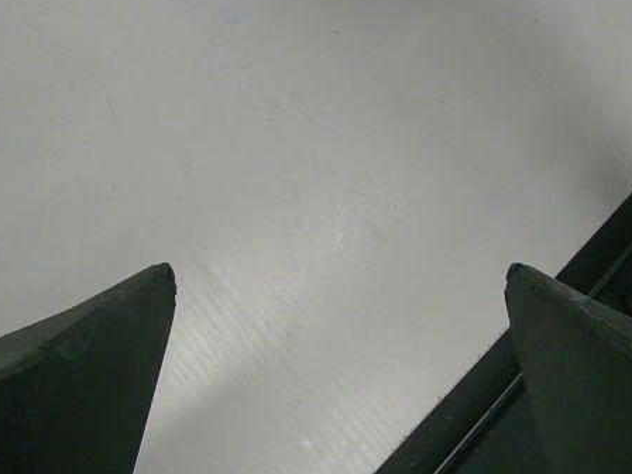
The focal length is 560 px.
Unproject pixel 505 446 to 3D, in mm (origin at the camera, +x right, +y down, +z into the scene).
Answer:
(132, 145, 382)

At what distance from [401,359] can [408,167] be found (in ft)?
0.464

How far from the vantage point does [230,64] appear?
0.386 metres

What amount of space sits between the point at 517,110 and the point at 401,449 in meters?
0.294

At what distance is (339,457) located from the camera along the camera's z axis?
13.61 inches

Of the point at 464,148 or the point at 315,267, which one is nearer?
the point at 315,267

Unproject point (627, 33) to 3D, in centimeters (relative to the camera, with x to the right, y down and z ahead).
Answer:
(32.4, -21.2, 54.8)

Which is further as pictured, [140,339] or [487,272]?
[487,272]

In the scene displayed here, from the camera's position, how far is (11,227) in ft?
1.037

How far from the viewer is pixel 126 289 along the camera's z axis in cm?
12.5

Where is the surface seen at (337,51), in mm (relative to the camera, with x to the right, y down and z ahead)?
(17, -142, 419)

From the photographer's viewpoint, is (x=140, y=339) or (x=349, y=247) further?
(x=349, y=247)

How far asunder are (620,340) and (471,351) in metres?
0.318

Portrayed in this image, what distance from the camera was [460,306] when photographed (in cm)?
40.1

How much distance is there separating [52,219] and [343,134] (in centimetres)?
19.9

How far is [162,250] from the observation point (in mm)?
340

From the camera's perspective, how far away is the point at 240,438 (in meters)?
0.330

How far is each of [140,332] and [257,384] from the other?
0.222m

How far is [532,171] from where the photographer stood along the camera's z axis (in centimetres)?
45.6

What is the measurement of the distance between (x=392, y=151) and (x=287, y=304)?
14.3 centimetres

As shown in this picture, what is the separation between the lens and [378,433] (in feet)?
1.173

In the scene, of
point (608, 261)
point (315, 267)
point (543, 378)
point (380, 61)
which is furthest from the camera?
point (608, 261)

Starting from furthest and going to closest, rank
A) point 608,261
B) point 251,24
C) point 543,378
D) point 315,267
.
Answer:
point 608,261, point 251,24, point 315,267, point 543,378
